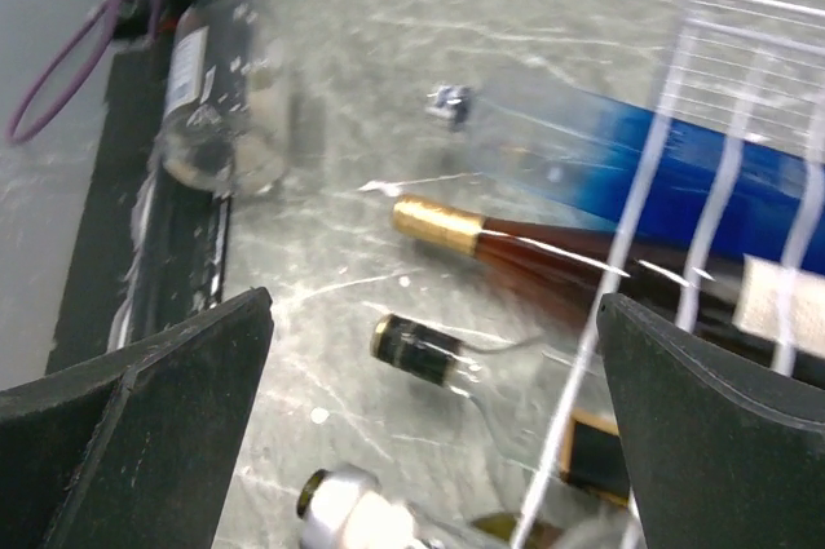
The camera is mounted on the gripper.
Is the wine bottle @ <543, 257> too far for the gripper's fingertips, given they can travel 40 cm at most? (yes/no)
no
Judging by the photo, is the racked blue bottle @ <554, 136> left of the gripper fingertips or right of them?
right
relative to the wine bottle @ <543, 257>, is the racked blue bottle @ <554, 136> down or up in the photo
up
